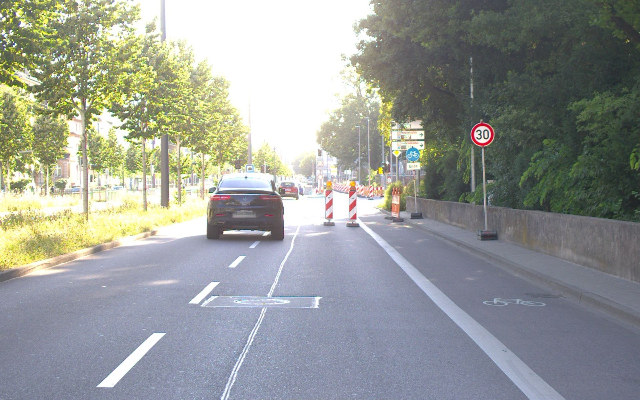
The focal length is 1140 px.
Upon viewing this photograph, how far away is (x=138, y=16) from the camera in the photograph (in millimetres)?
29932

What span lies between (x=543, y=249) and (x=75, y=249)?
31.1ft

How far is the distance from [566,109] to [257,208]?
8111 millimetres

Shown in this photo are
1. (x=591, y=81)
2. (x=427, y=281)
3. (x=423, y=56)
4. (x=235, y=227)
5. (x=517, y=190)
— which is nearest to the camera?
(x=427, y=281)

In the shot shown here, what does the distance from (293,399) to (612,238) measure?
10.8 metres

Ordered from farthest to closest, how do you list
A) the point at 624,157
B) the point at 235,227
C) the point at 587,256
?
the point at 235,227, the point at 624,157, the point at 587,256

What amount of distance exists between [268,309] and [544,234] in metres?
11.0

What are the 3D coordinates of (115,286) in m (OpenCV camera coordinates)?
(-2.90, 1.28, 16.31)

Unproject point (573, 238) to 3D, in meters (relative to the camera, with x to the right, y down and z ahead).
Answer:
(4.62, 0.76, 20.62)

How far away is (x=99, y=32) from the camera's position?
29511 millimetres

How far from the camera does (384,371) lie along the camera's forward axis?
9.46 meters

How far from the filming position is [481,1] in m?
31.9

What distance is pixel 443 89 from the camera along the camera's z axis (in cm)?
4294

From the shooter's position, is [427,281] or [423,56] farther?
[423,56]

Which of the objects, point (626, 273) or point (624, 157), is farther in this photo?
point (624, 157)

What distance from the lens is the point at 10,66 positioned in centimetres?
1998

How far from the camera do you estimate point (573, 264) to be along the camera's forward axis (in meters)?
20.0

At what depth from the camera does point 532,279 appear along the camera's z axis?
61.6 ft

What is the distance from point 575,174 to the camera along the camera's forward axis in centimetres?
2347

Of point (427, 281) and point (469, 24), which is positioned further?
point (469, 24)

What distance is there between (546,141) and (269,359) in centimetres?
2083

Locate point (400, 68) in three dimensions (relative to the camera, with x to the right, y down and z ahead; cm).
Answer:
(312, -481, 4334)

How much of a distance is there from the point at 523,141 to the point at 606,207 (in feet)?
29.3
